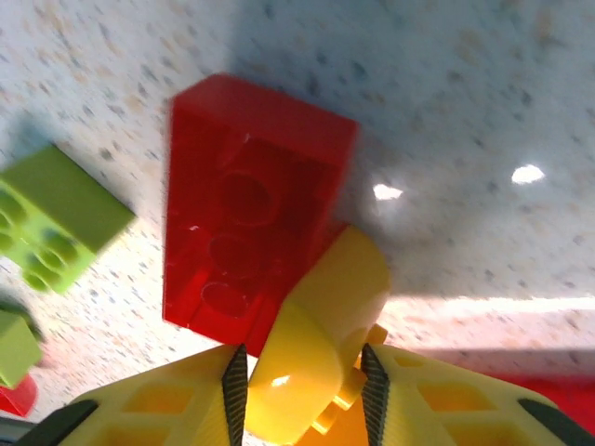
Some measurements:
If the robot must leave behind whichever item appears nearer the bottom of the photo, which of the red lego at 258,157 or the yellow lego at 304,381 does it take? the red lego
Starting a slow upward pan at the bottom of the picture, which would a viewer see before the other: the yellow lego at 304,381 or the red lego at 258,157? the yellow lego
